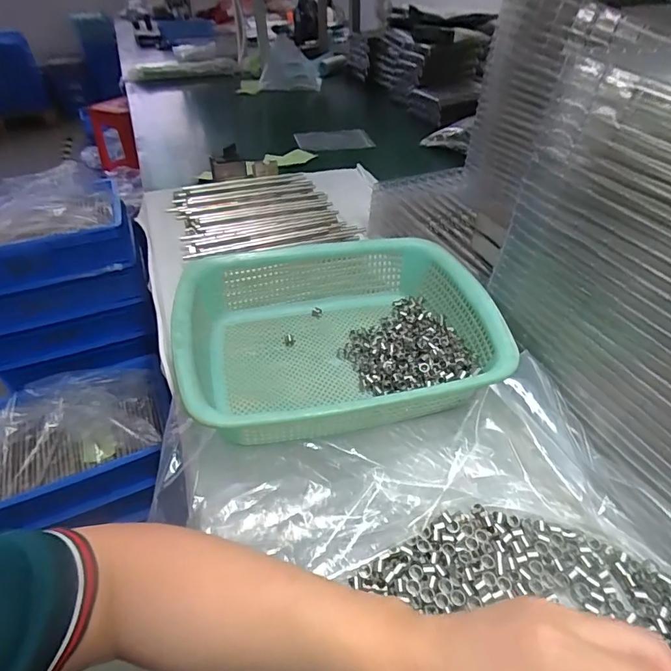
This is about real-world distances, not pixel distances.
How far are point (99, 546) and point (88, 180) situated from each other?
108.8 cm

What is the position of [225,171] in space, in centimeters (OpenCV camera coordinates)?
(-18.9, -28.1, 75.8)

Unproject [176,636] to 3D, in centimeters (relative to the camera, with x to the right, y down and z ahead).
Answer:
(-8.9, 16.8, 24.7)

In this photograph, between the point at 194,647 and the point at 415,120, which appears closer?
the point at 194,647

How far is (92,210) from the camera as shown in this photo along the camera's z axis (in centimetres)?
104.7

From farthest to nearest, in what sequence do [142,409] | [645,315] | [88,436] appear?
[142,409] > [88,436] > [645,315]

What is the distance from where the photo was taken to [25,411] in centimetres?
93.8

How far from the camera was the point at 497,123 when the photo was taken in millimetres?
633

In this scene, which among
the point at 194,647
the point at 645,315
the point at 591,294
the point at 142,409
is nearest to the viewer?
the point at 194,647

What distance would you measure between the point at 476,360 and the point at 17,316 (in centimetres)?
106.6

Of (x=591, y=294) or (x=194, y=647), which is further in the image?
(x=591, y=294)

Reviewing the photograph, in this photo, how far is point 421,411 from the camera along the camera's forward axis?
1.386 feet

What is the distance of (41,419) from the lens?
0.939 metres

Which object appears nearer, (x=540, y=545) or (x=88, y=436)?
(x=540, y=545)

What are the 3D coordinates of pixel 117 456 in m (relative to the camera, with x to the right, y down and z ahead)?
(-0.452, 0.251, 0.917)

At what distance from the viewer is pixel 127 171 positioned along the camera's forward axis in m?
1.905

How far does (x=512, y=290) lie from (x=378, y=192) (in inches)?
12.50

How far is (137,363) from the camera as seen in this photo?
1.110m

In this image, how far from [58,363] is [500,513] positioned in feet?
3.816

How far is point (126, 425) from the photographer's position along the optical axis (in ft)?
3.060

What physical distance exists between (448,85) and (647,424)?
3.943ft

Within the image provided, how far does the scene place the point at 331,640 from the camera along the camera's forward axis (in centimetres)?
23.0

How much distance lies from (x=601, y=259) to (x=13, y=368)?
1.284 metres
